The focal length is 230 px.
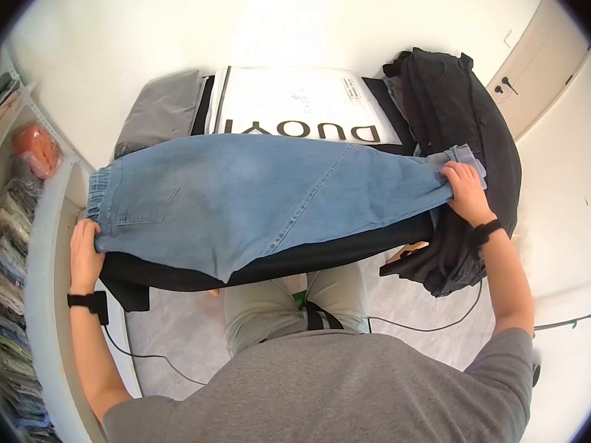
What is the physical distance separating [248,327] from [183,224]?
0.298m

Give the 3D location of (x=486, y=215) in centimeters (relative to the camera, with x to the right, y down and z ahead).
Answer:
(36.1, -1.6, 31.6)

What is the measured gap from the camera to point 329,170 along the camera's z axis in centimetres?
43.3

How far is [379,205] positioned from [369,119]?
257 millimetres

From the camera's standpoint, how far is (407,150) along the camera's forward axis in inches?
20.87

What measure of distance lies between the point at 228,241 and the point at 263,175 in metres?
0.137

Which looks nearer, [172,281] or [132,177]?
[132,177]

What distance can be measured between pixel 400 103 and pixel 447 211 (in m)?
0.400

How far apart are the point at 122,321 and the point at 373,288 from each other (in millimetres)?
1312

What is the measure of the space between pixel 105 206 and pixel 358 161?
20.91 inches

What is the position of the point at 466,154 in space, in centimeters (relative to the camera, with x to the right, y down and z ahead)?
(38.2, -15.5, 38.7)

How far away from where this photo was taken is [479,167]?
37.9 cm

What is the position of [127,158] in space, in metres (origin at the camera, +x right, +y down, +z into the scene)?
(-0.367, -0.141, 0.383)

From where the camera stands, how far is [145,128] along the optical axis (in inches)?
16.11

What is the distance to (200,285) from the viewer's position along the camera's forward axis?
0.480m

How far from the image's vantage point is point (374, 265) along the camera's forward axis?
3.911 ft

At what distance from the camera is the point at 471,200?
33.5 centimetres

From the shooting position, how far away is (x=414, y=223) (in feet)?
1.512

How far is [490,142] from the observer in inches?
16.29
